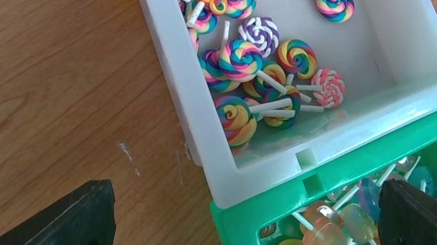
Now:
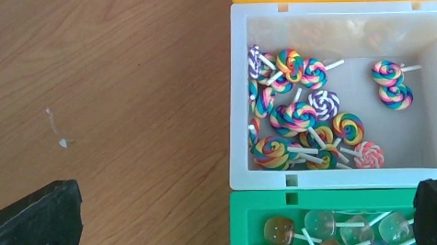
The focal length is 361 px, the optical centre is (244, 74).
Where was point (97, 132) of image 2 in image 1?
out of view
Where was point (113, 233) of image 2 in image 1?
out of view
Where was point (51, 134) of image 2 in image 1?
out of view
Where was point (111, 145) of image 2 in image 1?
out of view
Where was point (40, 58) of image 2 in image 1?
out of view
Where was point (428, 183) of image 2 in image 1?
on the gripper
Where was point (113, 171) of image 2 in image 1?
out of view
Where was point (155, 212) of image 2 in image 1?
out of view
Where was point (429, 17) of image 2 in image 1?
out of view
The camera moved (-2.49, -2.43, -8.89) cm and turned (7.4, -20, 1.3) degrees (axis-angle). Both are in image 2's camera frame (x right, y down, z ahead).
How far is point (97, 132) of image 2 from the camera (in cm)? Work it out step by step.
In image 1: out of view, so can't triangulate
Depth ≈ 29.7 cm
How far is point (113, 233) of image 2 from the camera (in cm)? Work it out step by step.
In image 1: out of view, so can't triangulate
Depth ≈ 27.0 cm
